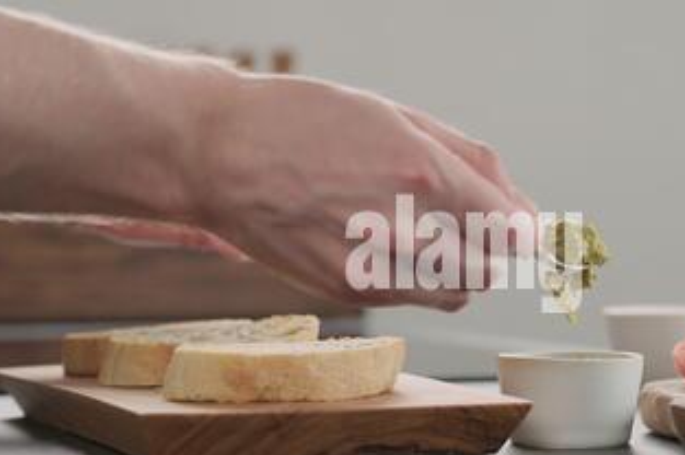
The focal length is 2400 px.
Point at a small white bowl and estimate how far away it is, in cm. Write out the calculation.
Location: (574, 397)
Endpoints: (502, 390), (635, 401)
Size in pixels = sqrt((635 - 502)**2 + (401 - 390)**2) = 133 px
True size ~ 7.0 cm
Depth = focal length * true size / size in pixels = 2400 * 7.0 / 133 = 126.3 cm
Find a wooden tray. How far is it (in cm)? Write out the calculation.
Location: (270, 427)
Endpoints: (20, 405), (515, 427)
Size in pixels = sqrt((515 - 20)**2 + (427 - 405)**2) = 495 px
True size ~ 24.6 cm
Depth = focal length * true size / size in pixels = 2400 * 24.6 / 495 = 119.3 cm
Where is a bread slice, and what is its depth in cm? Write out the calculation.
Location: (285, 370)
Endpoints: (165, 379), (403, 364)
Size in pixels = sqrt((403 - 165)**2 + (379 - 364)**2) = 238 px
True size ~ 12.2 cm
Depth = focal length * true size / size in pixels = 2400 * 12.2 / 238 = 123.0 cm
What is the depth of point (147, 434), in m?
1.167
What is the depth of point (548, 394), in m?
1.254
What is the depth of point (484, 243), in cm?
113.0
